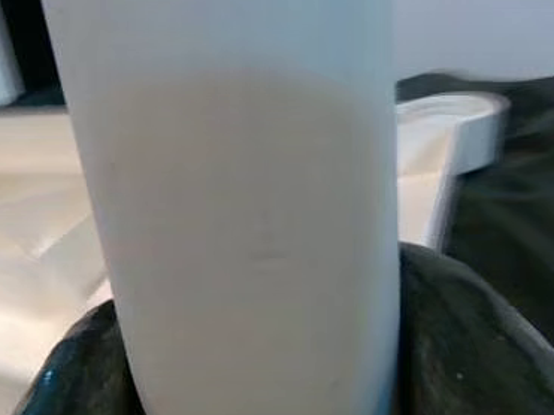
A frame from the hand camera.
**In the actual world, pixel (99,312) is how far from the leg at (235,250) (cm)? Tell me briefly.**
The vector from pixel (99,312) to the leg at (235,250) has a length of 2.6 cm.

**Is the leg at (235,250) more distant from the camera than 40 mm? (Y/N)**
Y

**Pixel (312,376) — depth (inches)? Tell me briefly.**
Pixel (312,376) lies at roughly 2.6 in from the camera.

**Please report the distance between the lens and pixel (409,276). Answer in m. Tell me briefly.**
Pixel (409,276) is at a depth of 0.076 m.

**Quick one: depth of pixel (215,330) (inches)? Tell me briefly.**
From the lens, pixel (215,330) is about 2.4 in away.

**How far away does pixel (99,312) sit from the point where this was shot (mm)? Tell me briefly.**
Measured from the camera, pixel (99,312) is 75 mm away.

